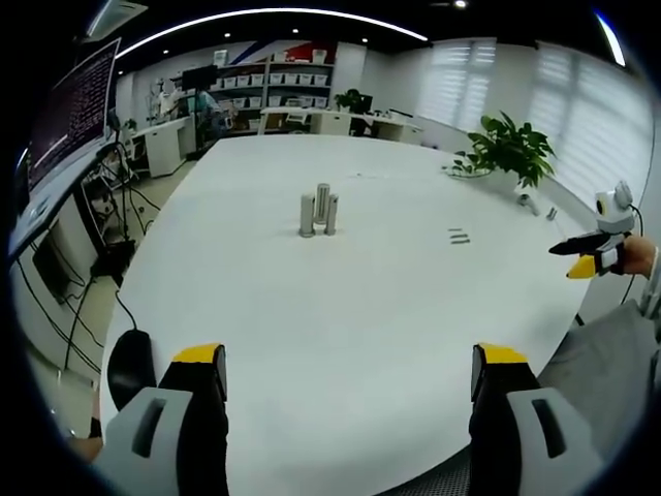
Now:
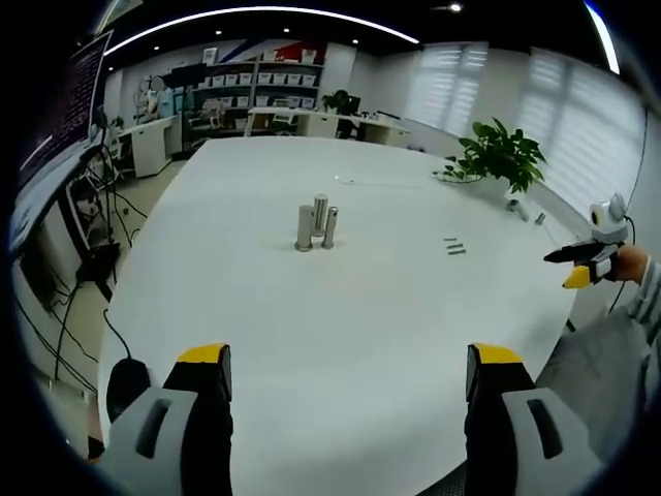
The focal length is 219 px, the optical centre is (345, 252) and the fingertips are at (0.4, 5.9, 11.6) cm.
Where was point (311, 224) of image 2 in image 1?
[313, 211]
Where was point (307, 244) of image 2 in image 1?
[309, 230]
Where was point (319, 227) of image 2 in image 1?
[322, 215]
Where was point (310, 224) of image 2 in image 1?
[312, 211]
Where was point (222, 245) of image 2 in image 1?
[228, 233]
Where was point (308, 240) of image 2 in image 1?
[310, 226]
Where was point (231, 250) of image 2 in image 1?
[237, 237]
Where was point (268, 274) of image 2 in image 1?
[270, 258]
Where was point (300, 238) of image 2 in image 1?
[302, 225]
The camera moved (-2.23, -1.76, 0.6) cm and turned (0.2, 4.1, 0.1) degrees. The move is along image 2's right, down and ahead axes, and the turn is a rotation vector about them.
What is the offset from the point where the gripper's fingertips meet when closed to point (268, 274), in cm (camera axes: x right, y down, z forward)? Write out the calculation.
In image 1: (270, 258)
Lens distortion: small
With the camera's turn undone = (270, 258) rotated by (-0.2, -4.1, -0.1) degrees = (252, 259)
Parallax in x = 252 - 268 = -16 px
Pixels from centre = 252 - 345 = -93 px
Depth = (focal length * move right - pixels from centre * move ahead) / parallax = (219 * (-2.23) - (-93) * 0.6) / (-16) = (-488.37 - (-55.8)) / (-16) = -432.57 / (-16) = 27.0 cm
Right of the camera ≈ -10.0 cm
Down from the camera ≈ 2.8 cm
Offset = (right, down, depth) - fingertips = (-10.0, 2.8, 27.0) - (0.4, 5.9, 11.6) = (-10.4, -3.1, 15.4) cm
If I closed now, would that point be between the fingertips? no
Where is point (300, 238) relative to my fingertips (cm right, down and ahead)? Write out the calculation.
In image 1: (302, 225)
Lens distortion: small
With the camera's turn undone = (302, 225) rotated by (-0.2, -4.1, -0.1) degrees = (285, 225)
Parallax in x = 285 - 300 = -15 px
Pixels from centre = 285 - 345 = -60 px
Depth = (focal length * move right - pixels from centre * move ahead) / parallax = (219 * (-2.23) - (-60) * 0.6) / (-15) = (-488.37 - (-36)) / (-15) = -452.37 / (-15) = 30.2 cm
Right of the camera ≈ -6.4 cm
Down from the camera ≈ -2.0 cm
Offset = (right, down, depth) - fingertips = (-6.4, -2.0, 30.2) - (0.4, 5.9, 11.6) = (-6.8, -7.9, 18.6) cm
If I closed now, would that point be between the fingertips? no
